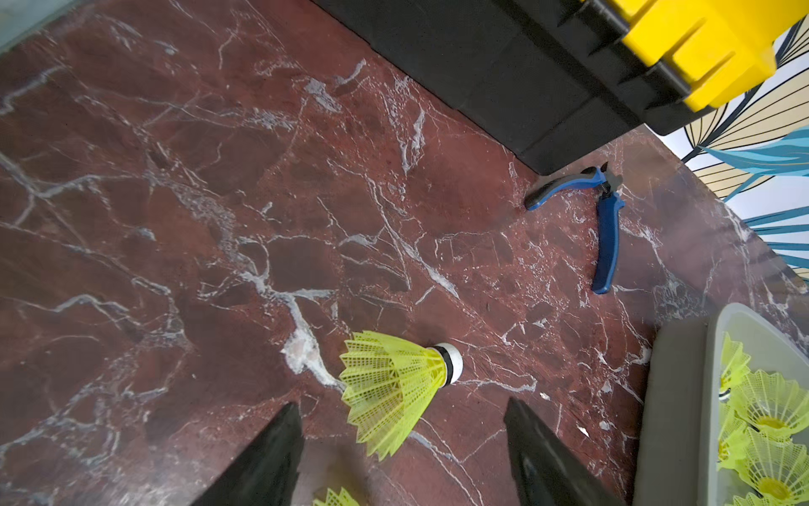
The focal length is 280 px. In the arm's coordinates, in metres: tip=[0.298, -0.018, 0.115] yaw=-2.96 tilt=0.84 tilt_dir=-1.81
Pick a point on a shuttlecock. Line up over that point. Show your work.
Shuttlecock: at (395, 384)
Where the gripper would land: (338, 376)
Gap right in the picture: about 0.030 m
Gap up in the picture: about -0.003 m
Picture right, in the arm's axes = (cos(yaw), sin(yaw)) = (cos(-2.96), sin(-2.96)) = (-0.984, -0.181)
Picture up, in the arm's axes = (-sin(yaw), cos(yaw)) = (0.181, -0.984)
Move = gap right * picture right + gap up * picture up = 0.030 * (-0.984, -0.181) + (-0.003) * (0.181, -0.984) = (-0.030, -0.002) m
New position = tip + move = (0.298, -0.018) + (-0.030, -0.002) = (0.268, -0.020) m
Distance to move = sqrt((-0.030)^2 + (-0.002)^2) = 0.030 m
Lined up before the move (within 0.02 m)? 0.030 >= 0.02, so no
